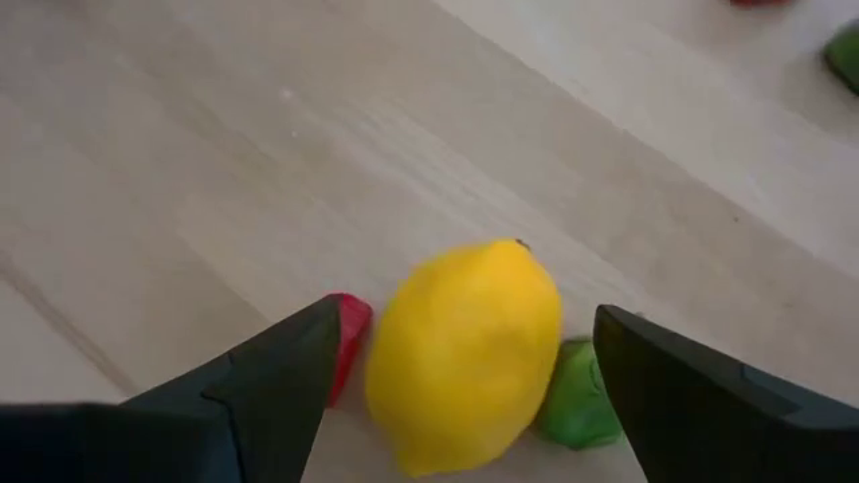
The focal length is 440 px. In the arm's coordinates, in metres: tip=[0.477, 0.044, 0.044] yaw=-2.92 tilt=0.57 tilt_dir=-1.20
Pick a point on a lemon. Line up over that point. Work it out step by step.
Lemon: pixel (463, 352)
Where the gripper would land: (474, 317)
Error right in the picture ≈ -0.002 m
Error up in the picture ≈ -0.009 m
Picture right, in the arm's axes = (cos(yaw), sin(yaw)) = (cos(-2.92), sin(-2.92)) = (-0.976, -0.220)
Picture up, in the arm's axes = (-sin(yaw), cos(yaw)) = (0.220, -0.976)
Move = error right × picture right + error up × picture up = -0.002 × (-0.976, -0.220) + (-0.009) × (0.220, -0.976) = (0.000, 0.009) m
New position = tip + move = (0.477, 0.044) + (0.000, 0.009) = (0.477, 0.053) m
Length of the move = √(0.000² + 0.009²) = 0.009 m
Lined up to begin with (within 0.02 m)? 0.009 < 0.02, so yes
